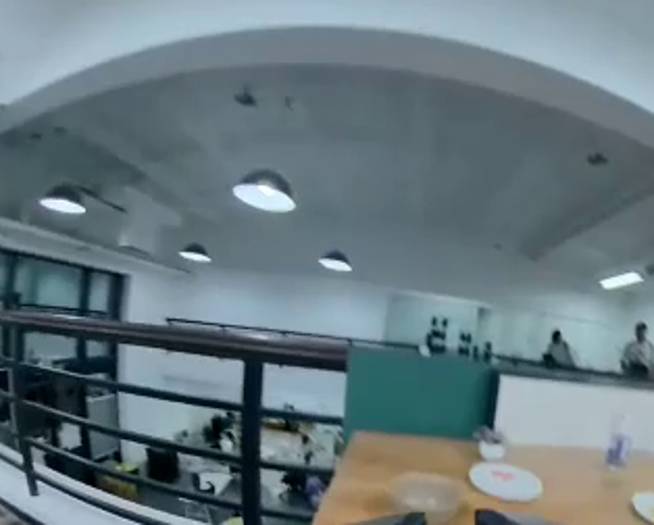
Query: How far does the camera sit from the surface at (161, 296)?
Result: ~663.0 centimetres.
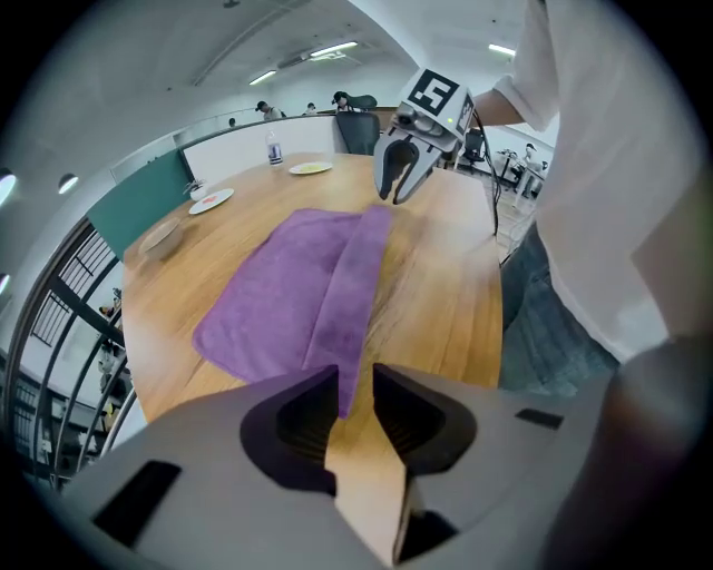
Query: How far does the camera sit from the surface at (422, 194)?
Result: ~37.1 centimetres.
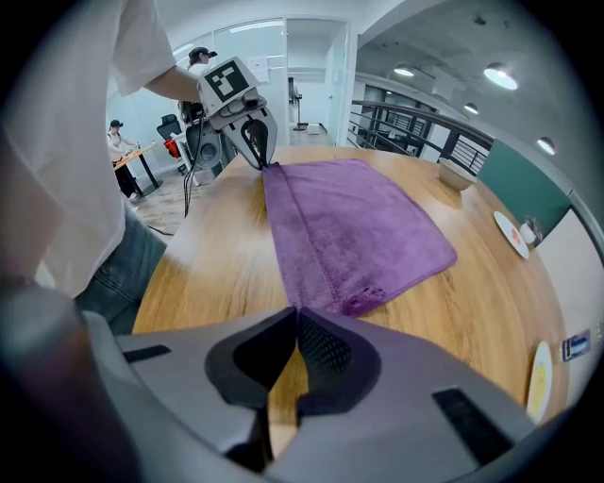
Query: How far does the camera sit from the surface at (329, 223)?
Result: ~17.5 centimetres.
